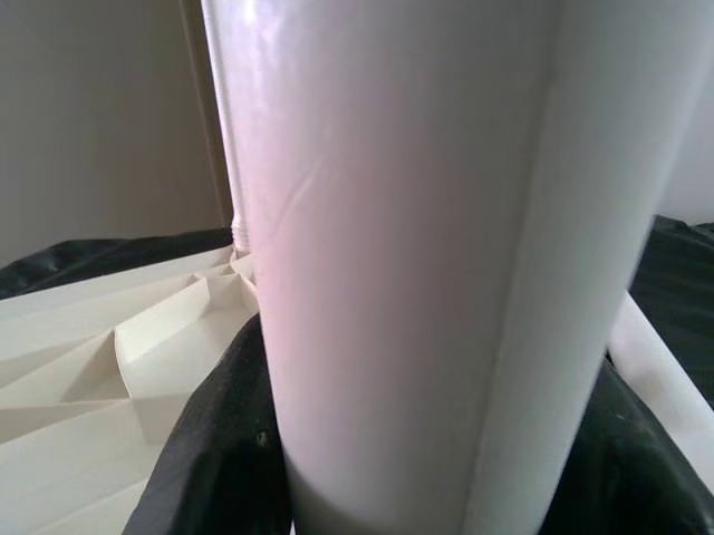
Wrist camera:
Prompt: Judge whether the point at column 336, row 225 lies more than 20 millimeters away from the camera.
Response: Yep

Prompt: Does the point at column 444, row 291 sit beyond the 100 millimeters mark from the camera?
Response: Nope

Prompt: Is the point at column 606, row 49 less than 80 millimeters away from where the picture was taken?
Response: Yep

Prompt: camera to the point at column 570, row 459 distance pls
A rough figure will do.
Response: Roughly 60 millimeters from the viewpoint.

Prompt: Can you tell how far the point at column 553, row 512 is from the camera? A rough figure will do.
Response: 61 millimeters, roughly.

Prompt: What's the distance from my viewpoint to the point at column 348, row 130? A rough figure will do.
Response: The camera is 45 millimeters from the point at column 348, row 130.

